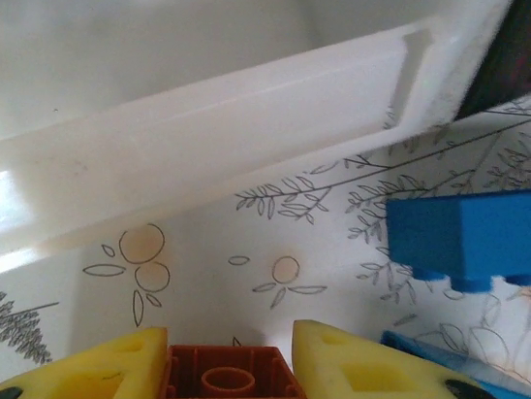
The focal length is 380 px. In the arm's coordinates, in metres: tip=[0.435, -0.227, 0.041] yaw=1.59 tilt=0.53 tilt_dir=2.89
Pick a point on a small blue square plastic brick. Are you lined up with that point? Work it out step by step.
Small blue square plastic brick: pixel (469, 238)
Spot straight below the gripper: (230, 340)
Offset right in the picture ≈ 0.055 m
Offset up in the picture ≈ 0.026 m
Picture right, in the arm's axes = (cos(yaw), sin(yaw)) = (cos(1.59), sin(1.59)) = (-0.019, 1.000)
Picture up, in the arm's axes = (-sin(yaw), cos(yaw)) = (-1.000, -0.019)
Move = offset right × picture right + offset up × picture up = 0.055 × (-0.019, 1.000) + 0.026 × (-1.000, -0.019) = (-0.027, 0.055) m
Goal = tip + move = (0.435, -0.227) + (-0.027, 0.055) = (0.408, -0.172) m
Distance to move = √((-0.027)² + 0.055²) = 0.061 m
Lined up (within 0.02 m)? 0.061 ≥ 0.02, so no
